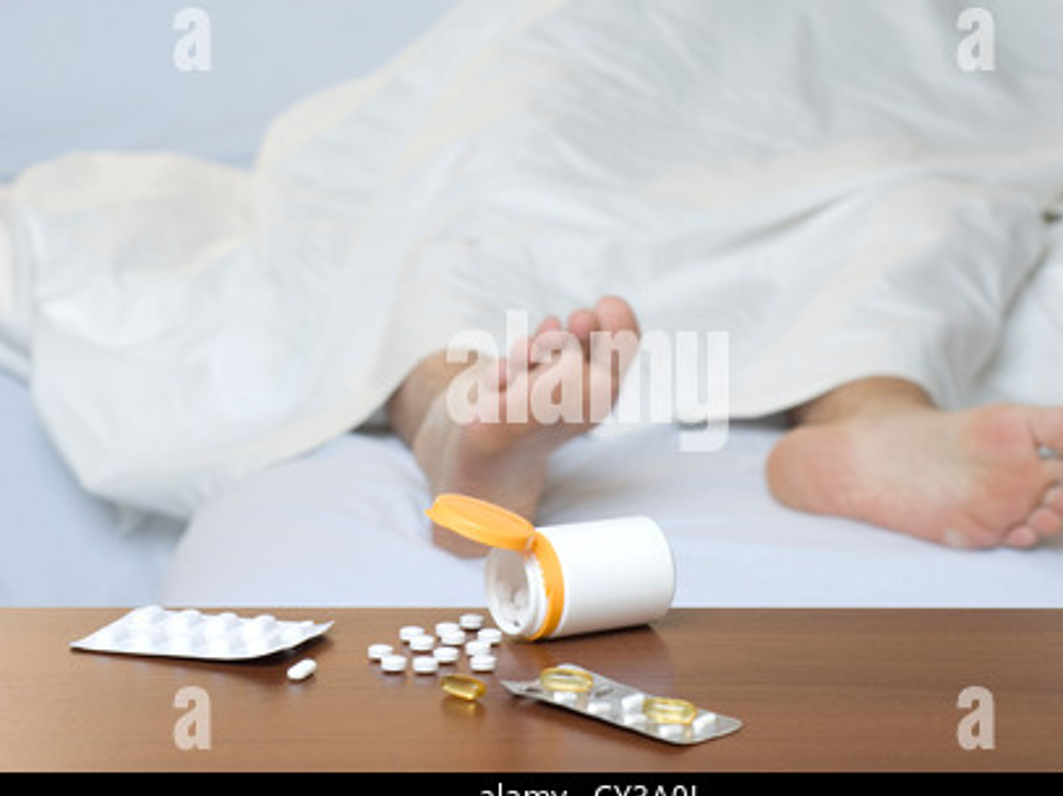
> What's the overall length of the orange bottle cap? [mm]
About 36 mm
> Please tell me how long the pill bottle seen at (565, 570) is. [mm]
About 88 mm
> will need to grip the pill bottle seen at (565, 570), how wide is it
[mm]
About 40 mm
